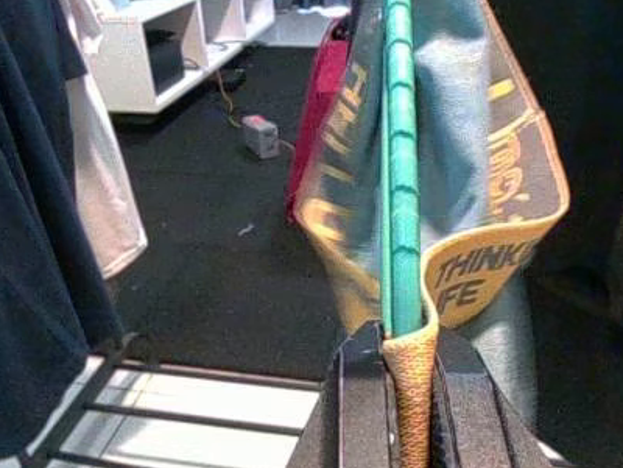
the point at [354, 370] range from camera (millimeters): 82
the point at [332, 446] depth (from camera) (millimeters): 74
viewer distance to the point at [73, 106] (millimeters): 846
